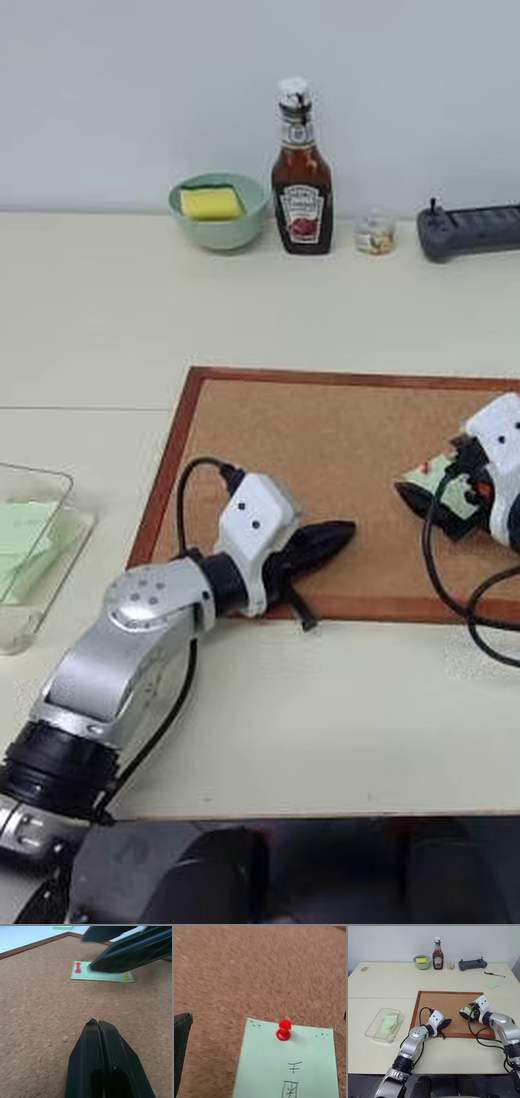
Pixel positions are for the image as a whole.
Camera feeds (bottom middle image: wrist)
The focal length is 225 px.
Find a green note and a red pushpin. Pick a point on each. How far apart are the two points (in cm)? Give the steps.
Green note: pixel (287, 1090), depth ≈ 10.9 cm
Red pushpin: pixel (284, 1030), depth ≈ 11.8 cm
Difference across the image ≈ 2.8 cm
Depth difference = 11.8 − 10.9 = 0.9 cm
Straight-line distance = √(difference across the image² + depth difference²) = √(2.8² + 0.9²) = 2.9 cm
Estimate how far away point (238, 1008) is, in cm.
13.9
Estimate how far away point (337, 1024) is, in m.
0.133
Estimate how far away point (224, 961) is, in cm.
16.5
